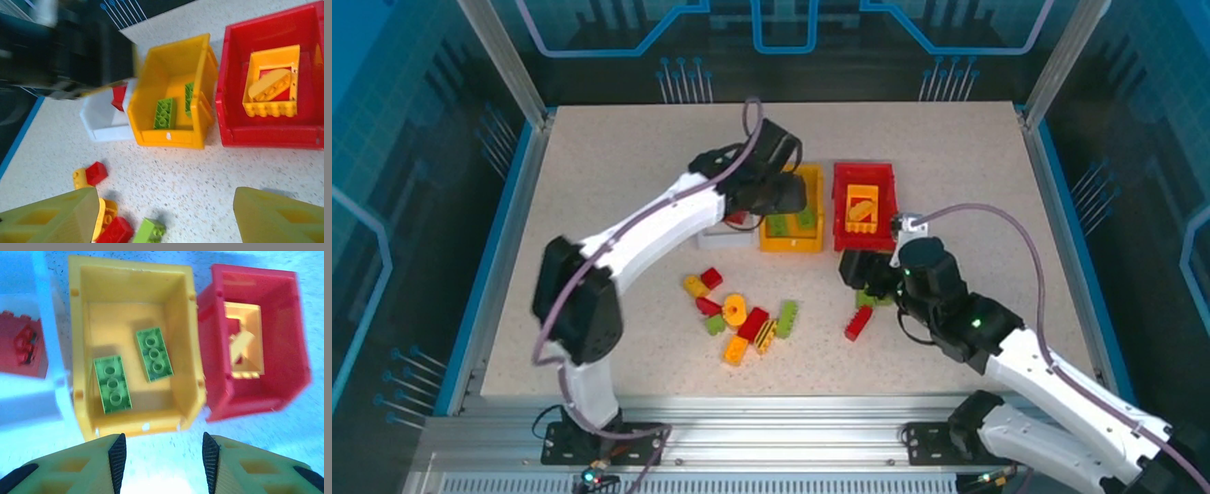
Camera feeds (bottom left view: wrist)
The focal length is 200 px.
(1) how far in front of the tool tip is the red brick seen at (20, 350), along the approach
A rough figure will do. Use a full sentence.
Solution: Along the gripper's pointing direction, the red brick seen at (20, 350) lies ahead of the fingertips by 11 cm.
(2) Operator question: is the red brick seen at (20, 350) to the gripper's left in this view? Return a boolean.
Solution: True
